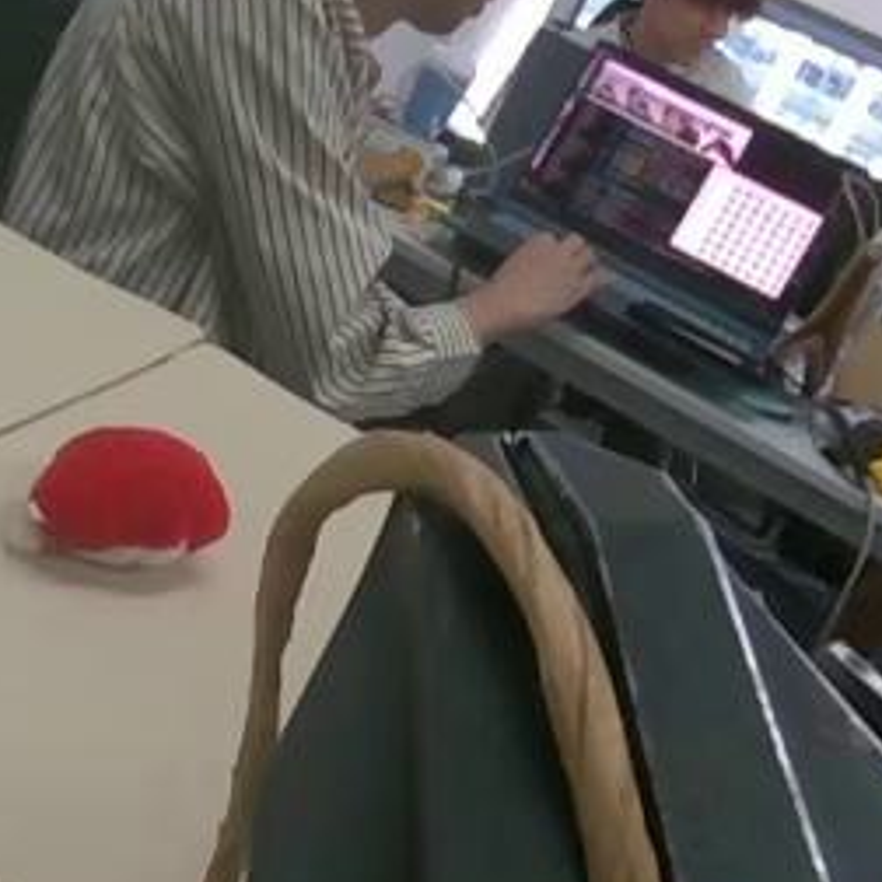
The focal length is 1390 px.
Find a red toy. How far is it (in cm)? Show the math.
Position in the image: (124, 491)
Endpoints: (29, 495), (229, 495)
Size in pixels = 229 − 29 = 200 px
Real size ≈ 7.4 cm
Depth = focal length × real size / size in pixels = 1390 × 7.4 / 200 = 51.4 cm
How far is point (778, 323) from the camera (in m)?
1.398
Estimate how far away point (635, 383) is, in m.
1.208
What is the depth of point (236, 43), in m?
1.029
